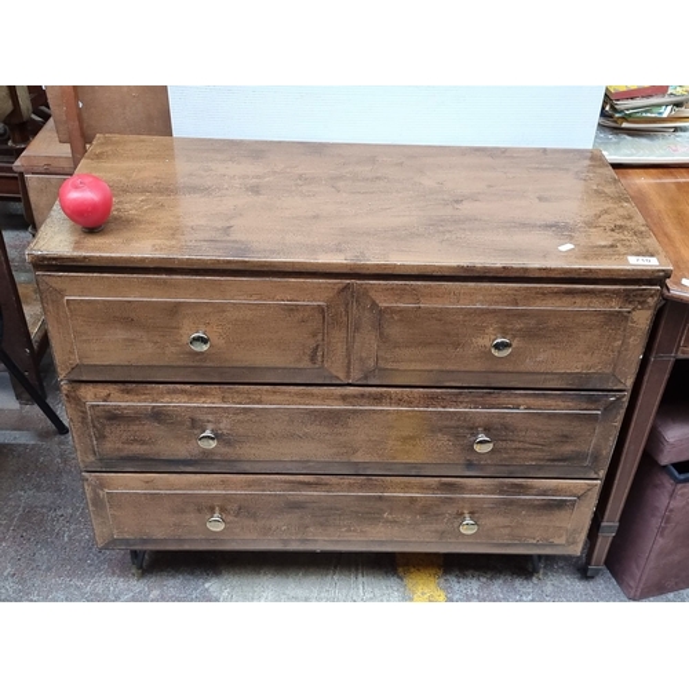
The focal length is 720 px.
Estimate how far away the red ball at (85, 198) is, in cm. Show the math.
Edges: (86, 173), (87, 230)
Real size: about 9.7 cm
Size in pixels = sqrt((87 - 86)^2 + (230 - 173)^2) = 57 px
Depth = focal length * real size / size in pixels = 720 * 9.7 / 57 = 122.5 cm
